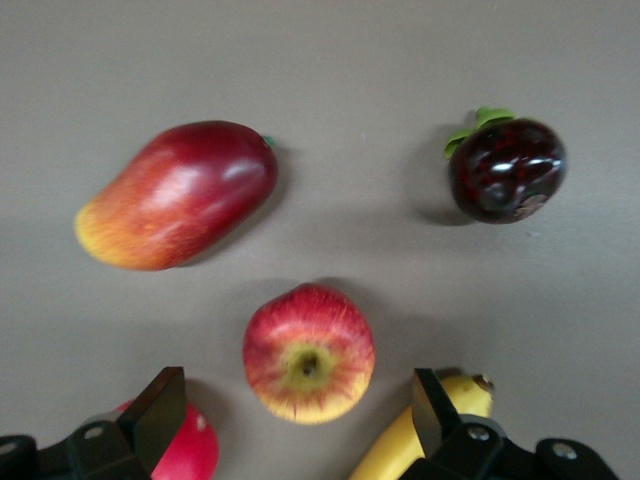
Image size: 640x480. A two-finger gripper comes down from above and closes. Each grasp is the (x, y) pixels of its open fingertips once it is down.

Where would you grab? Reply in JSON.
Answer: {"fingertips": [[233, 328], [386, 356]]}

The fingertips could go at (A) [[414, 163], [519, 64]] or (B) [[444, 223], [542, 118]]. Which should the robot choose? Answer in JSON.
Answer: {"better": "B", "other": "slips"}

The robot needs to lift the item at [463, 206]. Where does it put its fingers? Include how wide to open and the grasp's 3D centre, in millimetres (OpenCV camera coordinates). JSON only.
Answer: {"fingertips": [[472, 97], [520, 236]], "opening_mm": 88, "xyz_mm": [103, -46, 230]}

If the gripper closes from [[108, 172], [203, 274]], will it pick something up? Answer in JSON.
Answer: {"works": true}

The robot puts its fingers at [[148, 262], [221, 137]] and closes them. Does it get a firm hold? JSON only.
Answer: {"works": false, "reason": "too_narrow"}

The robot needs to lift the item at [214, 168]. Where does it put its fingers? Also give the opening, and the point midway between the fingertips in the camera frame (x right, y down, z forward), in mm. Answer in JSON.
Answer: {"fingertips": [[138, 144], [230, 257]], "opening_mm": 85, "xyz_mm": [-82, -26, 227]}

